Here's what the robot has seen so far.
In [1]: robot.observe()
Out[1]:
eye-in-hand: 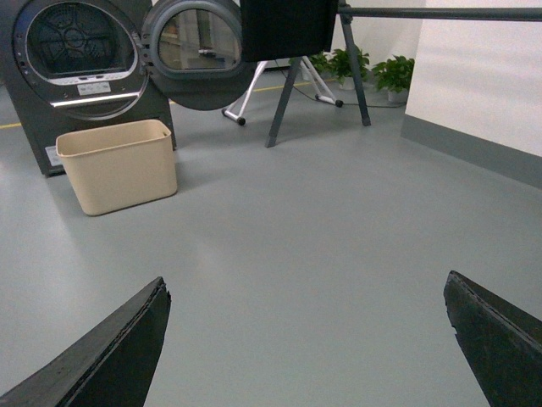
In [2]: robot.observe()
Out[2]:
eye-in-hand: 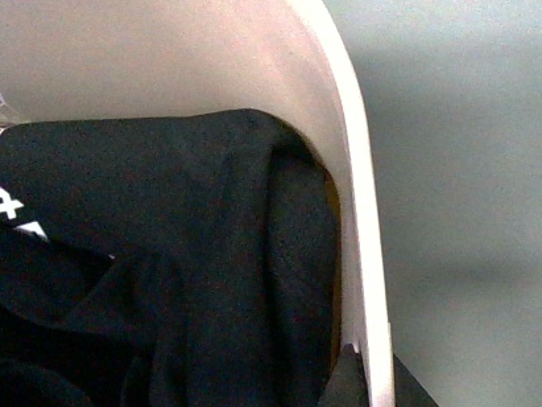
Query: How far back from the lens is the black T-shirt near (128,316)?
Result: 222mm from the camera.
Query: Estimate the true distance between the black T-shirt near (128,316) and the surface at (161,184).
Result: They're about 62mm apart.
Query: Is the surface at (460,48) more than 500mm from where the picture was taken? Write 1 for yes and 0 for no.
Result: 0
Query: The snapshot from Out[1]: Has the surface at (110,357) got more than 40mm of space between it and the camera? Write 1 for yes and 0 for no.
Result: 1
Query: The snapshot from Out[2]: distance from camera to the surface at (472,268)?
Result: The depth is 294mm.
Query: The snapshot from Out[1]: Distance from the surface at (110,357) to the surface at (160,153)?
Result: About 1205mm.
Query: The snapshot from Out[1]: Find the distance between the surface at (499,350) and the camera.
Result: Depth: 78mm.
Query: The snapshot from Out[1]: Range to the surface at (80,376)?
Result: 64mm or so.
